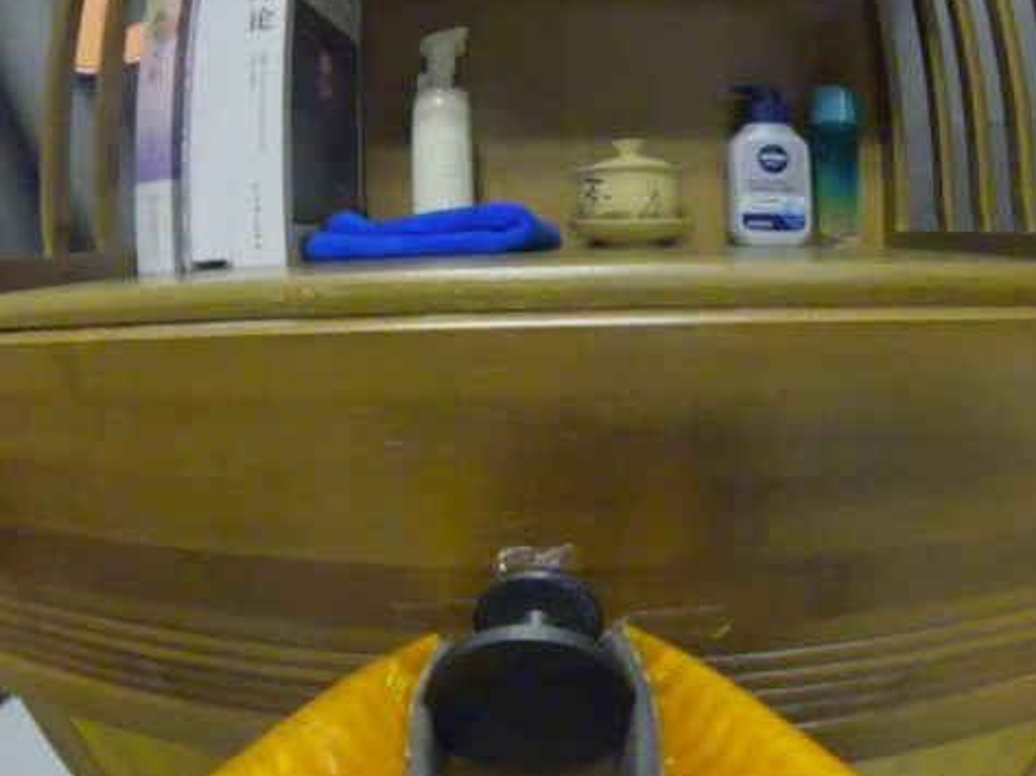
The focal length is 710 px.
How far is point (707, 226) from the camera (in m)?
0.53
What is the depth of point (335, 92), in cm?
45.6
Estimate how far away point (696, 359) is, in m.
0.13
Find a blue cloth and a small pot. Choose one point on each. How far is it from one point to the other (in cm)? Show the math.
Blue cloth: pixel (471, 230), depth ≈ 39.4 cm
Small pot: pixel (626, 186), depth ≈ 44.8 cm
Difference across the image ≈ 10.6 cm
Depth difference = 44.8 − 39.4 = 5.4 cm
Distance = √(difference across the image² + depth difference²) = √(10.6² + 5.4²) = 11.9 cm
